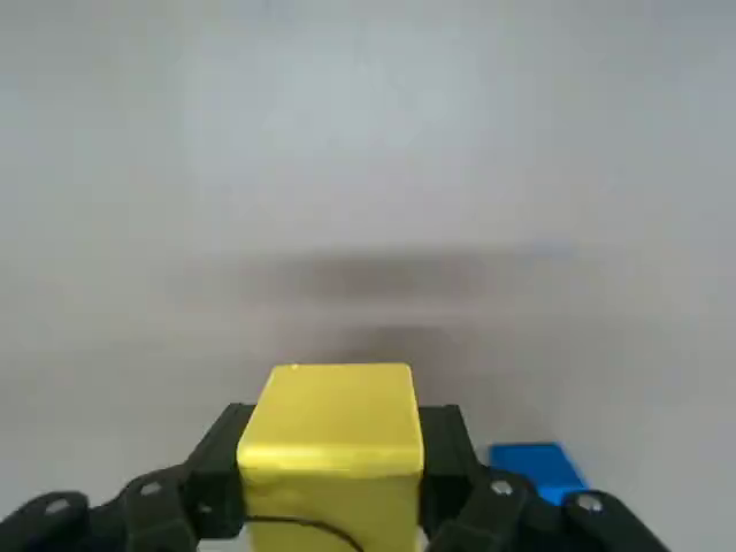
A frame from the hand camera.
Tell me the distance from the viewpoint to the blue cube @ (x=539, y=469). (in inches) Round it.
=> 11 in
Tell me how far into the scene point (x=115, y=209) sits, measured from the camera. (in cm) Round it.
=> 28 cm
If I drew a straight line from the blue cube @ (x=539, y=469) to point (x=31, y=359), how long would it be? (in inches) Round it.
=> 14 in
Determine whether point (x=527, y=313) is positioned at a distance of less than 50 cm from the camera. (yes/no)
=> yes
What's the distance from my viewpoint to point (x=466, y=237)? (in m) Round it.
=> 0.28 m
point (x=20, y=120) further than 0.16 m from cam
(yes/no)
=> yes
